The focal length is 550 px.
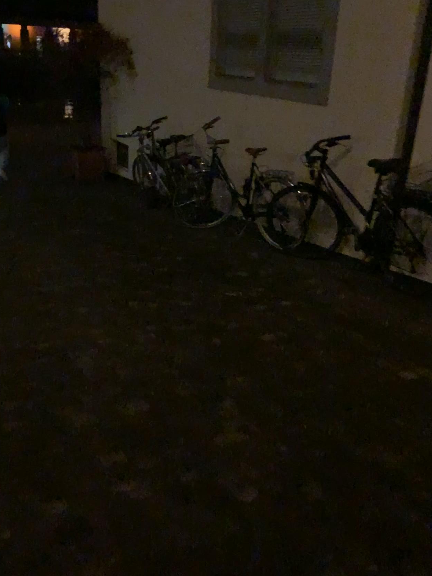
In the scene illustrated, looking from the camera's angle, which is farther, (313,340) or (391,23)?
(391,23)

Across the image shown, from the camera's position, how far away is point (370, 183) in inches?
171

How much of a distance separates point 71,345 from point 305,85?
10.1 feet

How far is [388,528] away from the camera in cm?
176

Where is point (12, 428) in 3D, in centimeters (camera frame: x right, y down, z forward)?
(-83, 57, 223)

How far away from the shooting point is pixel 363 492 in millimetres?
1926

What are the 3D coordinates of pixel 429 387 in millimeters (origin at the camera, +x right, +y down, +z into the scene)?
(1057, 489, 2701)

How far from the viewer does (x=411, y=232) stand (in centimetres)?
413

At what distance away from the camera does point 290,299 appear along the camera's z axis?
385 cm

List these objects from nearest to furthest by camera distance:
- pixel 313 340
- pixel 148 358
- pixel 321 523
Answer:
1. pixel 321 523
2. pixel 148 358
3. pixel 313 340

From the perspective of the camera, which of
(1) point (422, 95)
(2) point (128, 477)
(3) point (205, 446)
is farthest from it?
(1) point (422, 95)

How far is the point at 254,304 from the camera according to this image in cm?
372

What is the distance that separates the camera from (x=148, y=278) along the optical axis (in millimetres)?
4182

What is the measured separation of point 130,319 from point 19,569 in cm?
190

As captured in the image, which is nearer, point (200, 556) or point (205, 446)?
point (200, 556)

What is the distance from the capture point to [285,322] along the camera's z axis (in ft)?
11.3

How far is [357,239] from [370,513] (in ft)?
9.89

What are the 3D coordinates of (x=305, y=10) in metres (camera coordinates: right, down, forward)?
(0.74, -2.29, 4.48)

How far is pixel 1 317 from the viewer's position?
3318mm

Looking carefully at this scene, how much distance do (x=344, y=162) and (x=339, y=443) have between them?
289 cm

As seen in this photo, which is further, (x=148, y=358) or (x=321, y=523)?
(x=148, y=358)

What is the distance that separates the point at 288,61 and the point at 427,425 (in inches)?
139

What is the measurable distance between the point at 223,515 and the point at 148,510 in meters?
0.25
